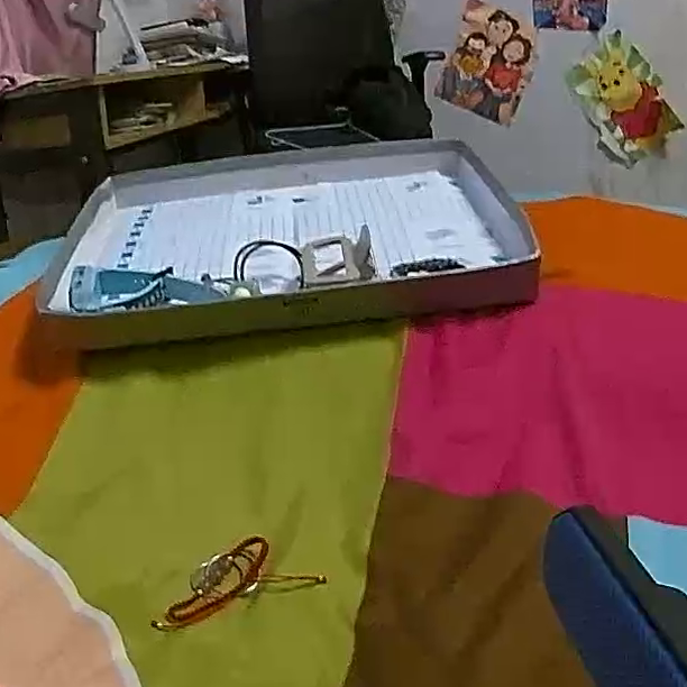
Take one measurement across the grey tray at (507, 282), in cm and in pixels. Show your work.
True span: about 36.7 cm
Opposite edges: (52, 265), (524, 216)
Span in the image = sqrt((524 - 52)^2 + (265 - 216)^2) = 475 px
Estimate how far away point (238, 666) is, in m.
0.29
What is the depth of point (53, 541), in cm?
36.7
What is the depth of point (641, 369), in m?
0.38
